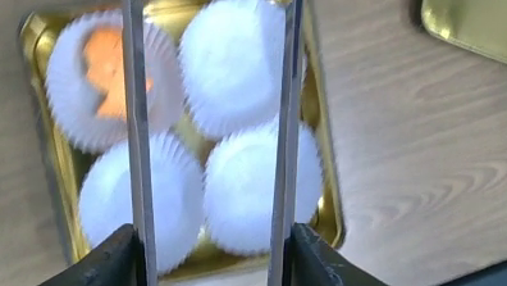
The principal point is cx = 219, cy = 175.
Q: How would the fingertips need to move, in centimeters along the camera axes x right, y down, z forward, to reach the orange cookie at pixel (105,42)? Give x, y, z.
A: (-6.8, -10.0, 15.9)
